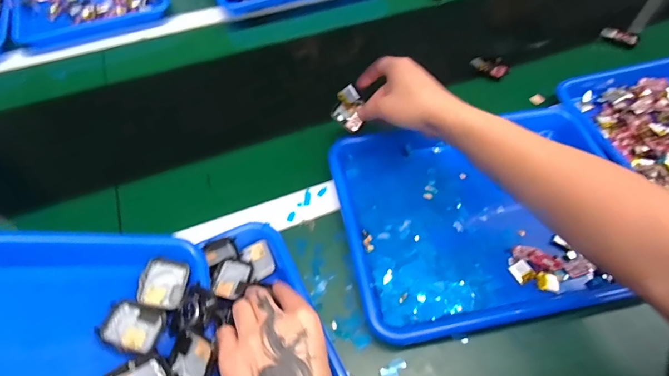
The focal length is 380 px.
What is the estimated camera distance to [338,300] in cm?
39.6

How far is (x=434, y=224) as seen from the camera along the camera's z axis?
0.441 meters

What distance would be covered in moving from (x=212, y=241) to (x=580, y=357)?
0.374 metres

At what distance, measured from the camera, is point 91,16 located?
0.649 meters

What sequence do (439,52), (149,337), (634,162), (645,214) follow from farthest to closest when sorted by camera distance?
(439,52) > (634,162) > (149,337) > (645,214)

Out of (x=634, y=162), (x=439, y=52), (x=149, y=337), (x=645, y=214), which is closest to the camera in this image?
(x=645, y=214)

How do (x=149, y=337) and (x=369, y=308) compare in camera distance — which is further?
(x=369, y=308)

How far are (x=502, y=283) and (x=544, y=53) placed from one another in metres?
1.187

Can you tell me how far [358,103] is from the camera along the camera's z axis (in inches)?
18.46

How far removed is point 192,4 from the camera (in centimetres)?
68.5

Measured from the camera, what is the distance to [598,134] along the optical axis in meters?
0.478

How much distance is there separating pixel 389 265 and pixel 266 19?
0.501 meters

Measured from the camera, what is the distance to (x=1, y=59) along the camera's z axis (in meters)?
0.602

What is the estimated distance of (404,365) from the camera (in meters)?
0.359

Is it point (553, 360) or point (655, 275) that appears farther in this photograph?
point (553, 360)

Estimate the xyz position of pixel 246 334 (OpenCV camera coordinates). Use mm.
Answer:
(-68, 114, 297)

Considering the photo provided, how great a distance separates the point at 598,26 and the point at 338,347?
136.1 centimetres

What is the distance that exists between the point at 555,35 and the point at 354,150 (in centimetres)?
112.2

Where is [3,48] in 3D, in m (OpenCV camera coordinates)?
(-0.525, -0.222, 0.606)

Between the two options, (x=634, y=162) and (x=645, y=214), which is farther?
(x=634, y=162)

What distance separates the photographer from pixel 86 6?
66.4cm

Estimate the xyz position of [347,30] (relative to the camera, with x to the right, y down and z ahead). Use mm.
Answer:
(29, -367, 889)

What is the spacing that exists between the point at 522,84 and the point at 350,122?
1.498 feet
